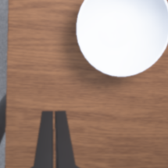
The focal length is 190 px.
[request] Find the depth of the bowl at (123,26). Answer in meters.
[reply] 0.429 meters
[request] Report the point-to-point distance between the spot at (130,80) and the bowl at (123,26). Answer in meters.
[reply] 0.123 meters
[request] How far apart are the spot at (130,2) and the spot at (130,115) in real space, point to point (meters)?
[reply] 0.253 meters
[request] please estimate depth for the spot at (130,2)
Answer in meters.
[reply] 0.413 meters
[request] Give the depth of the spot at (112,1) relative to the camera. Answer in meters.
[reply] 0.407 meters
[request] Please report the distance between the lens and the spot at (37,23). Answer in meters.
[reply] 0.391 meters
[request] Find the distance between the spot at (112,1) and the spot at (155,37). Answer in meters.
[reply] 0.116 meters
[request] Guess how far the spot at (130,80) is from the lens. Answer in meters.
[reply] 0.462 meters
